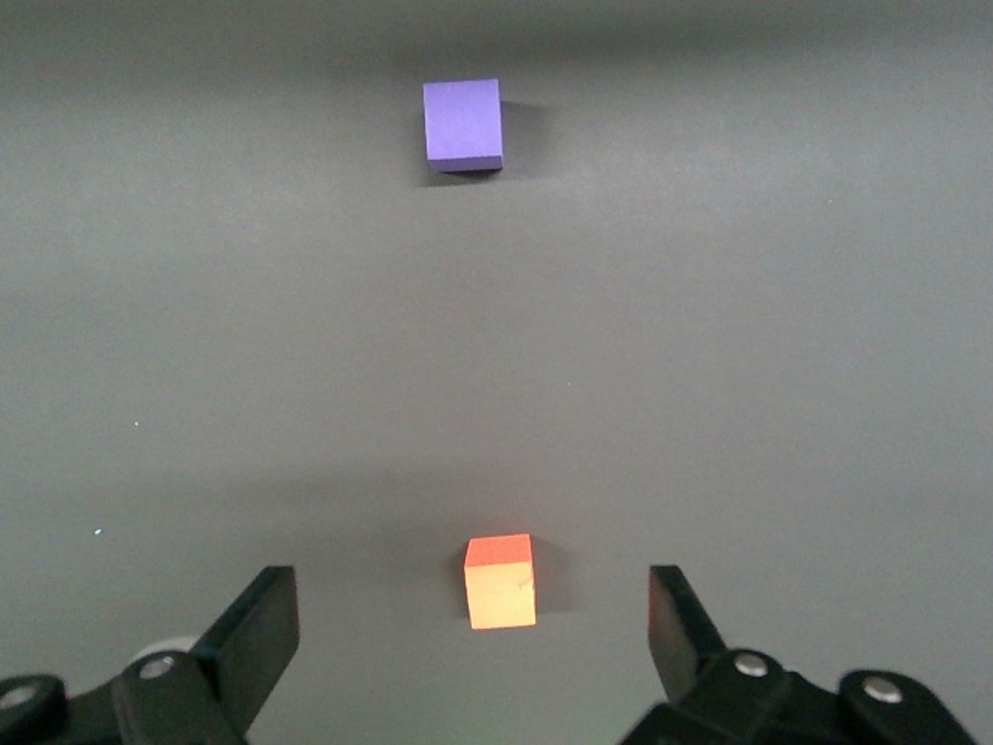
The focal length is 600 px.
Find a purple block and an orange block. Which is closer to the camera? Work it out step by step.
Purple block: pixel (463, 123), depth ≈ 48.4 cm
Orange block: pixel (500, 582), depth ≈ 55.0 cm
Depths: 48.4 < 55.0
Closer to the camera: purple block
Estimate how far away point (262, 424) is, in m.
0.586
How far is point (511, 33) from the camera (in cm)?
52.4
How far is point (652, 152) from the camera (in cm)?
53.4
